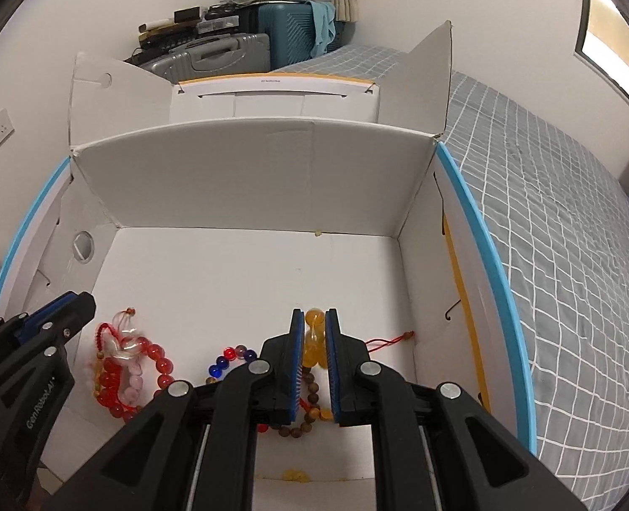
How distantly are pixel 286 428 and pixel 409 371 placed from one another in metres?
0.106

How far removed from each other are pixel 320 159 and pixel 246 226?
108mm

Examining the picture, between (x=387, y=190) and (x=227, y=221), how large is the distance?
155 mm

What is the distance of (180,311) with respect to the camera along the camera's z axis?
0.203m

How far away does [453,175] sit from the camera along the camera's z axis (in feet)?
0.472

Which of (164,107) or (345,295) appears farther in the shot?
(164,107)

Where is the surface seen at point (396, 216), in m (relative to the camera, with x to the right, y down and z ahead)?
(0.077, -0.037, 0.235)

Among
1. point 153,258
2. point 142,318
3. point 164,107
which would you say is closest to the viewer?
point 142,318

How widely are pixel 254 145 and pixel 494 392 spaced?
0.216m

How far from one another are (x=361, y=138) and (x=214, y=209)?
148mm

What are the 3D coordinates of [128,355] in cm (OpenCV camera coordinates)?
(-15.2, 8.2, 15.9)

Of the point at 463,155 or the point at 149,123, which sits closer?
the point at 149,123

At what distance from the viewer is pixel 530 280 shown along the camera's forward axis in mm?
243

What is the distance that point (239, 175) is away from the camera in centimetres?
20.0

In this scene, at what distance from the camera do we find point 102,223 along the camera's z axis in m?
0.221

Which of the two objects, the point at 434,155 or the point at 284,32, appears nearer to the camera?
the point at 434,155

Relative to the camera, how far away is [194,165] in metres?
0.189

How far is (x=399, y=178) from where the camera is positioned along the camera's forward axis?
7.76 inches

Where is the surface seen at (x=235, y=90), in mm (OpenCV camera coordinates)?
(-127, -263, 338)

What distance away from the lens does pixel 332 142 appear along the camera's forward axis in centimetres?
17.4

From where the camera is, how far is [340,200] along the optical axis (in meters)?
0.221

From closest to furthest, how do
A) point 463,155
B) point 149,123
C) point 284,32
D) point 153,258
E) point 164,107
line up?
point 153,258 < point 149,123 < point 164,107 < point 463,155 < point 284,32

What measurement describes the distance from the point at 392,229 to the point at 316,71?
27.46 inches
